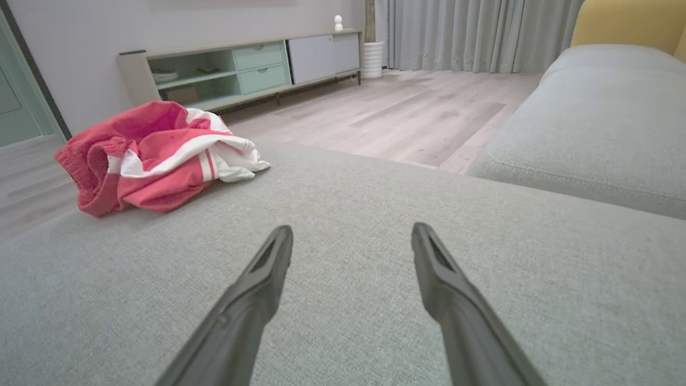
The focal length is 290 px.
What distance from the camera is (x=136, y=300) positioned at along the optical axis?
0.753 ft

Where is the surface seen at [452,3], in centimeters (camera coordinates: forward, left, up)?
(318.8, -117.5, 202.8)

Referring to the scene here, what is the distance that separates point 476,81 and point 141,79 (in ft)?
8.877

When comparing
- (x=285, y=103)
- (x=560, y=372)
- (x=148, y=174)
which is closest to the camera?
(x=560, y=372)

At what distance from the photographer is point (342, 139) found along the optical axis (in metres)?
1.661

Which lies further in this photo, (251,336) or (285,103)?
(285,103)

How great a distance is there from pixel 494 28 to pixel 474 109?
1.677 m

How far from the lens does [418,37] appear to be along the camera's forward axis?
3.530m

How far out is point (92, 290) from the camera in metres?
0.247

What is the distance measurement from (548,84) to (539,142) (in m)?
0.593

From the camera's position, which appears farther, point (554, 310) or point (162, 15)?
point (162, 15)

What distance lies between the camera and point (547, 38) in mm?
2811

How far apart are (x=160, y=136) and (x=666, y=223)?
56.4cm

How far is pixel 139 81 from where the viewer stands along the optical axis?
1.711 metres

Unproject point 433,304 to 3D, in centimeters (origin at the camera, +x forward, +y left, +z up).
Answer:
(8.0, -2.5, -3.1)

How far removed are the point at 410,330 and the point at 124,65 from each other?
2197 millimetres

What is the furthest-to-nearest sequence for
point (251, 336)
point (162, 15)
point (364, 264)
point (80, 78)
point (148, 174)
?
point (162, 15)
point (80, 78)
point (148, 174)
point (364, 264)
point (251, 336)

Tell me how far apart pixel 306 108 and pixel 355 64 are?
0.902m

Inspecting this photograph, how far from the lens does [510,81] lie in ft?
8.877

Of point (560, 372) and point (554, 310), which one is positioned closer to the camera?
point (560, 372)

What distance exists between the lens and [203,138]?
1.189 ft

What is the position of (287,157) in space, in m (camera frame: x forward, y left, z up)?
(0.475, 0.088, 0.056)

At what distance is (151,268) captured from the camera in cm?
25.9
